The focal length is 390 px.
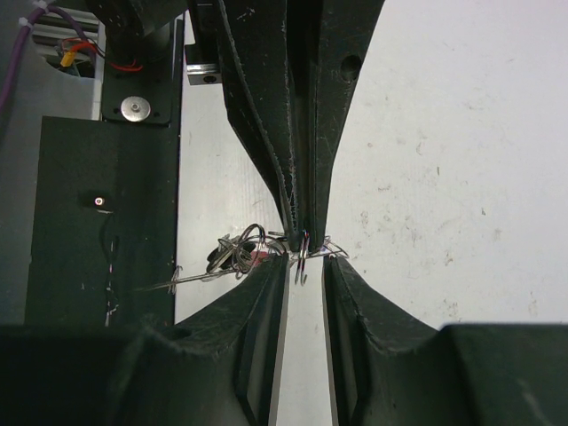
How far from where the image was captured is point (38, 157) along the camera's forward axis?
40.2cm

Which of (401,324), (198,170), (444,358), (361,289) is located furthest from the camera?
(198,170)

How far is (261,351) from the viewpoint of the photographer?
9.4cm

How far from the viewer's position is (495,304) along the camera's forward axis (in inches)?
20.32

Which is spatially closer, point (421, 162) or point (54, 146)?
point (54, 146)

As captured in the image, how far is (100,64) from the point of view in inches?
16.98

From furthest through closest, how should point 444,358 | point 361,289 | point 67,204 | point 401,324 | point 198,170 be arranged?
point 198,170 → point 67,204 → point 361,289 → point 401,324 → point 444,358

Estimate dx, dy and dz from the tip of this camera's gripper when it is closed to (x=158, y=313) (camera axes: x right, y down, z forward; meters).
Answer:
(-0.137, 0.086, 0.257)

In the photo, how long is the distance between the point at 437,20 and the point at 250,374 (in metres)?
0.64

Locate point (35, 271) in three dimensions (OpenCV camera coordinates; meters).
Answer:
(-0.237, 0.056, 0.384)

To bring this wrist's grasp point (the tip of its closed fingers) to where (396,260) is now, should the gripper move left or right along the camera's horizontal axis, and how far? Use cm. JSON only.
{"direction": "right", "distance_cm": 13.7}

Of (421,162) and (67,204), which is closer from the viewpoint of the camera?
(67,204)

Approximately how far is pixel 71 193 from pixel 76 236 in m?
0.04

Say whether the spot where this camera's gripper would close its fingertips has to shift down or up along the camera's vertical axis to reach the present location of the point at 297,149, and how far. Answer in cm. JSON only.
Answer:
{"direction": "up", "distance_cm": 4.2}

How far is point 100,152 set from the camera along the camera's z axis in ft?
1.36

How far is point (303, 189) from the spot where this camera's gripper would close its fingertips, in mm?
28

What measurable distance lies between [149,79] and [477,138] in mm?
456

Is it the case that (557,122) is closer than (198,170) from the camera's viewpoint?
No

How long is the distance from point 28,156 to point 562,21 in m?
0.85

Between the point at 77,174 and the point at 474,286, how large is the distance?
1.652ft

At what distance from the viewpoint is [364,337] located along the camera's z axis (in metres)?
0.07

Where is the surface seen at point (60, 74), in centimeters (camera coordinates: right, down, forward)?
(-23.5, -14.7, 42.1)

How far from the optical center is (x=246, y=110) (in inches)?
6.13

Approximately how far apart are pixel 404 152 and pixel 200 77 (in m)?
0.40

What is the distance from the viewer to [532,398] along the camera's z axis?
29 mm

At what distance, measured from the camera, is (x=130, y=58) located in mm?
428

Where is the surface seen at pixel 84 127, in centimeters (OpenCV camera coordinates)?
(-20.7, -8.9, 41.6)
